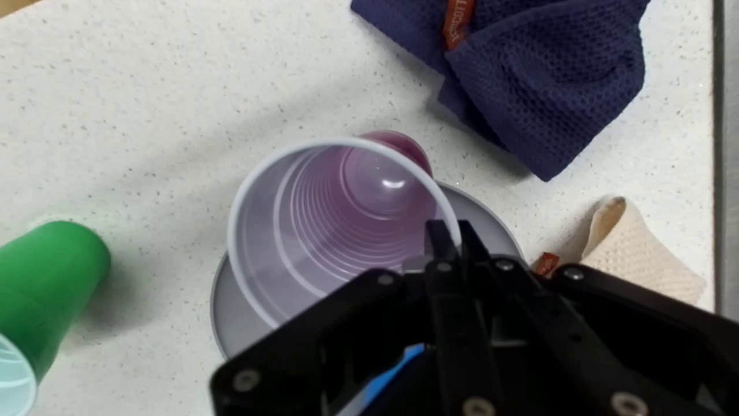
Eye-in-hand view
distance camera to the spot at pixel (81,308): 28.9 cm
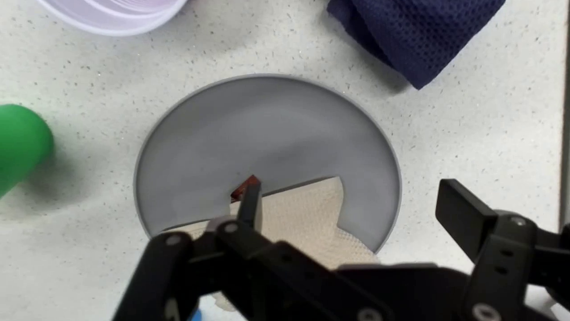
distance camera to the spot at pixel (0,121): 26.4 cm
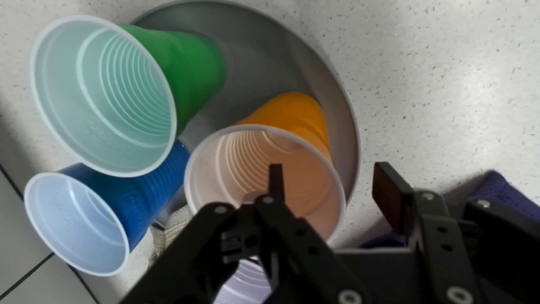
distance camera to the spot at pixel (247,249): 11.2 cm
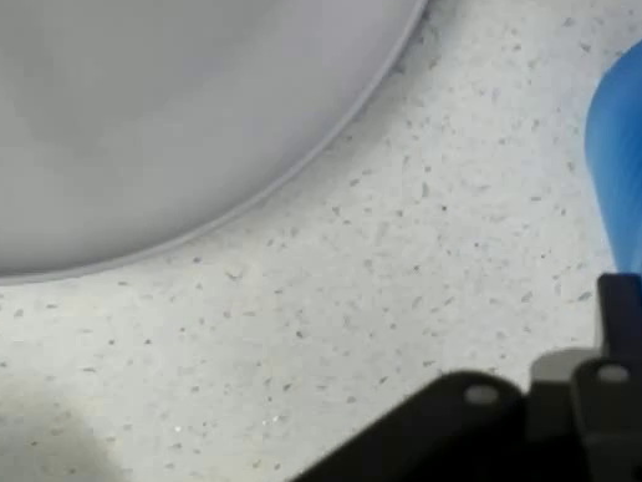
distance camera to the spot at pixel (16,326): 29.8 cm
